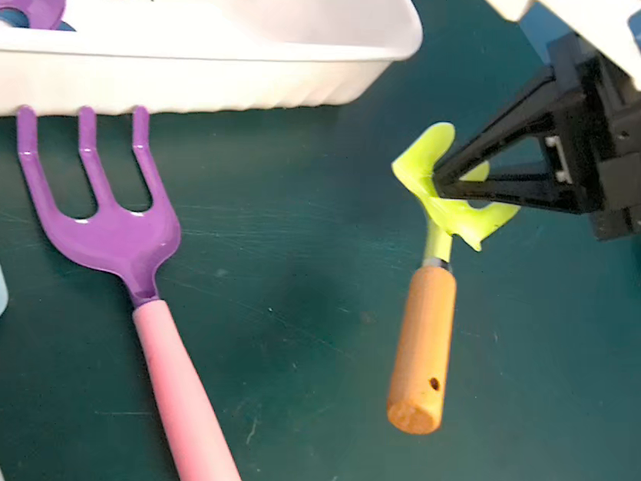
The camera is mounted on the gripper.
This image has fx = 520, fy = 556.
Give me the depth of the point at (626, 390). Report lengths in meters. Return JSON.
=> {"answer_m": 0.442}
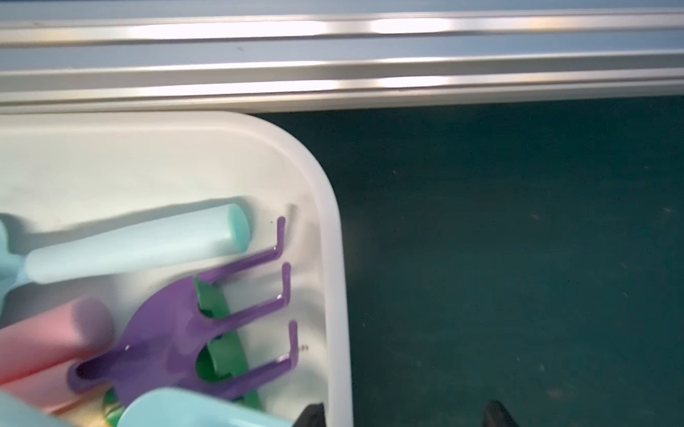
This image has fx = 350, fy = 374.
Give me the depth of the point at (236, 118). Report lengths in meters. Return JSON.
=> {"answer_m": 0.166}
